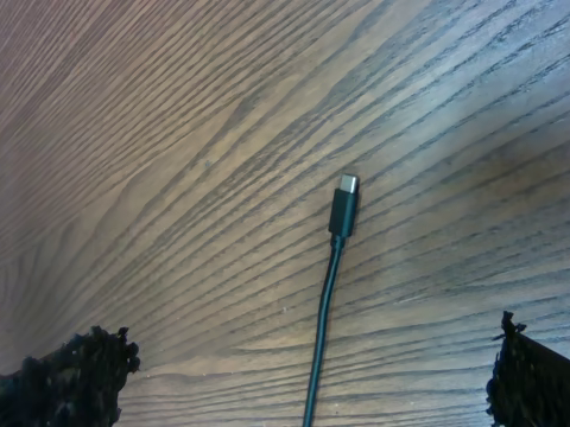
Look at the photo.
Input: How far off is the charger at (342,208) from the hand's fingertips?
Output: 8.7 cm.
